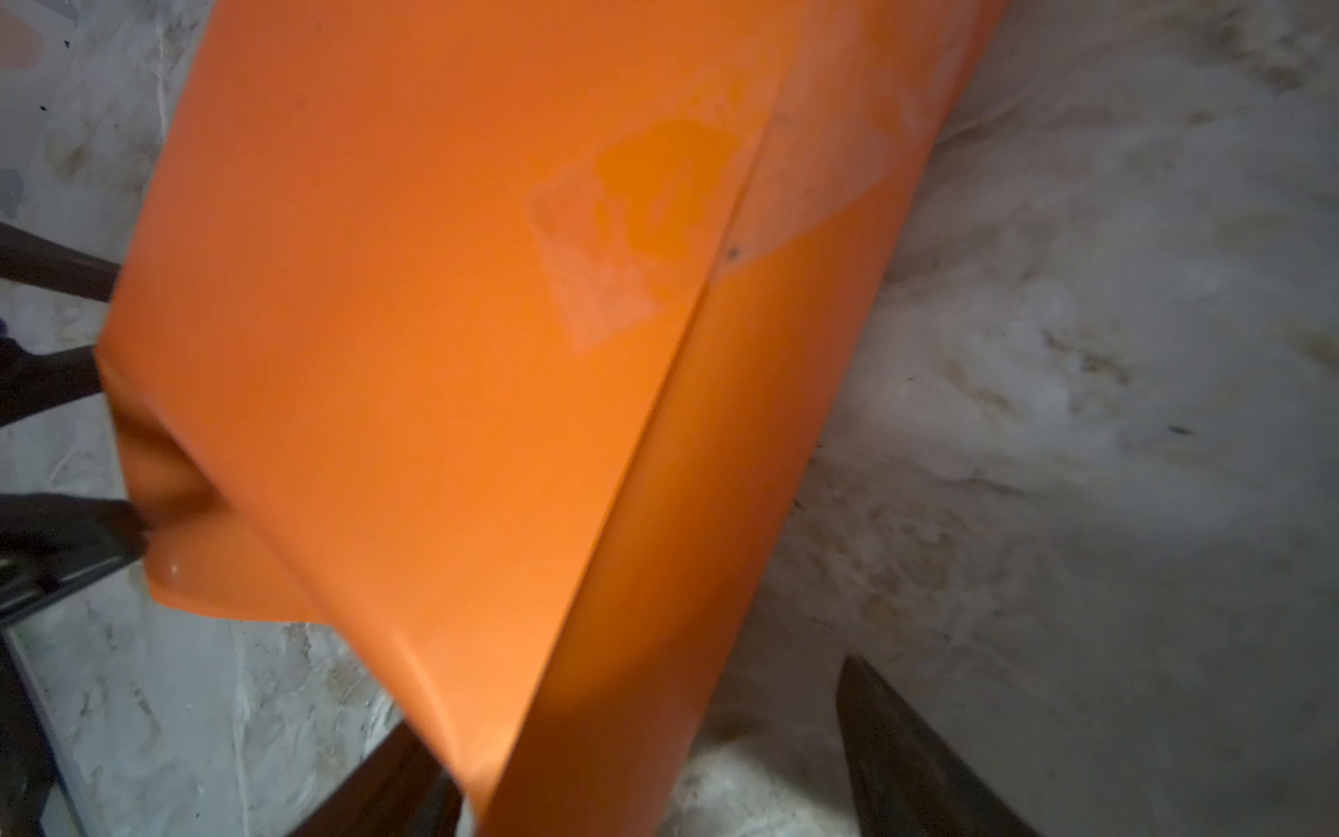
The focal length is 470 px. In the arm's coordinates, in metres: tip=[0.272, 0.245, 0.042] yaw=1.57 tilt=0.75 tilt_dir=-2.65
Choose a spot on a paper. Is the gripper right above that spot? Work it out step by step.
Paper: at (434, 326)
Spot straight below the gripper: (705, 647)
Gap right in the picture ≈ -0.018 m
Gap up in the picture ≈ 0.058 m
Picture right, in the arm's axes = (cos(yaw), sin(yaw)) = (cos(1.57), sin(1.57)) = (0.001, 1.000)
Picture up, in the arm's axes = (-sin(yaw), cos(yaw)) = (-1.000, 0.001)
Move = gap right × picture right + gap up × picture up = -0.018 × (0.001, 1.000) + 0.058 × (-1.000, 0.001) = (-0.058, -0.018) m
Target = tip + move = (0.272, 0.245) + (-0.058, -0.018) = (0.214, 0.227) m
Length of the move = √((-0.058)² + (-0.018)²) = 0.061 m
Lined up (within 0.02 m)? 0.061 ≥ 0.02, so no
